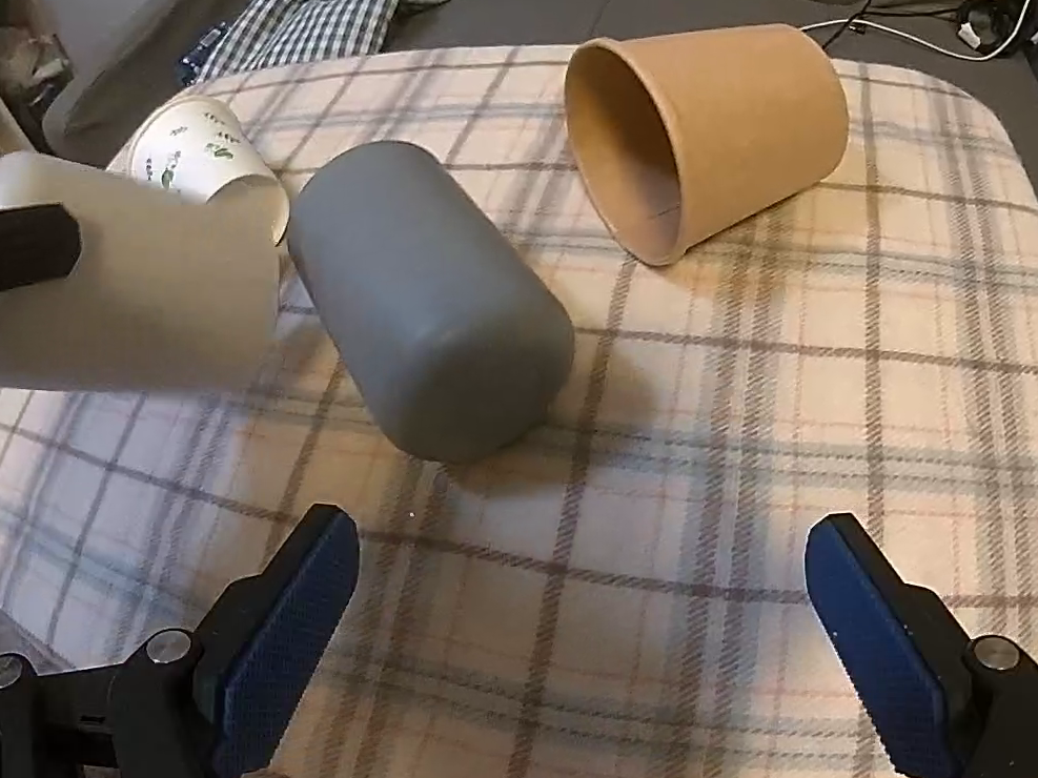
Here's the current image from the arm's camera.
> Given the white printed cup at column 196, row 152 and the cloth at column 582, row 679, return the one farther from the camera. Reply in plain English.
The white printed cup.
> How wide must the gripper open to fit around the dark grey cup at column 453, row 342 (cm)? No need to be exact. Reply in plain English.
I'd say 6 cm.
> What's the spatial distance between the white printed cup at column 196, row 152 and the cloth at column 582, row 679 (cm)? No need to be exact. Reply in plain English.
I get 27 cm.
